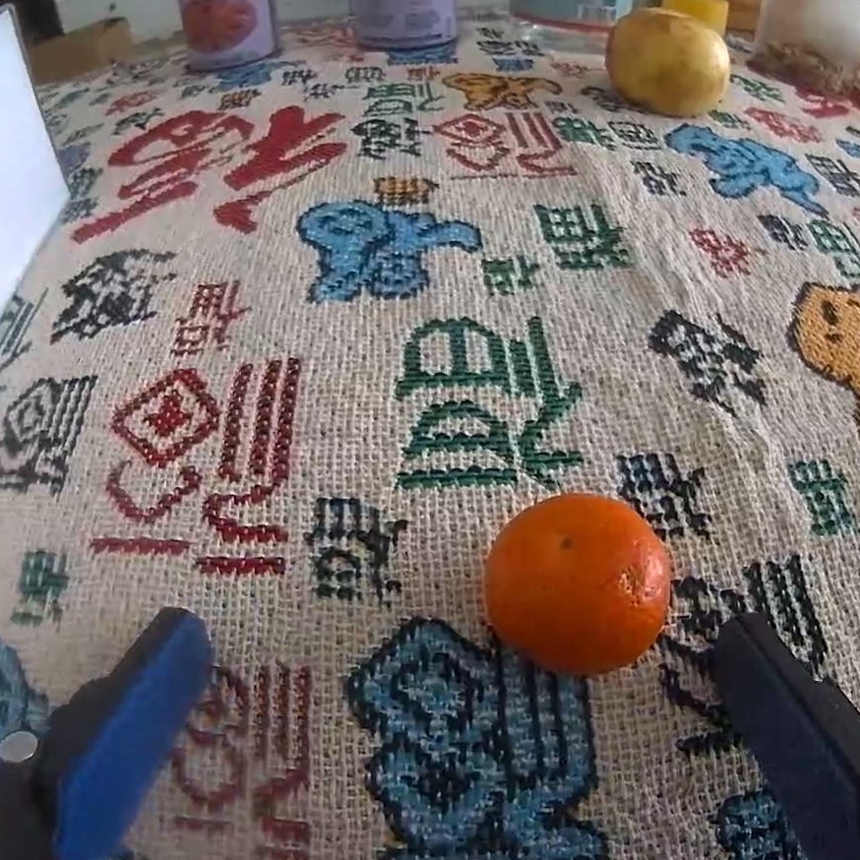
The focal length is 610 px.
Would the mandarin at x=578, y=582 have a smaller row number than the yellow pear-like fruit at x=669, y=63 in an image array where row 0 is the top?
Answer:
no
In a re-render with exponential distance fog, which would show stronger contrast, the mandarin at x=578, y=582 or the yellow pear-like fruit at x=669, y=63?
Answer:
the mandarin
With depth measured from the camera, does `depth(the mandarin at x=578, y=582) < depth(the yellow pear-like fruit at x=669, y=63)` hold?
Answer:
yes
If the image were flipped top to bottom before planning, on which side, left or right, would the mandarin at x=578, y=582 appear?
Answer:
right
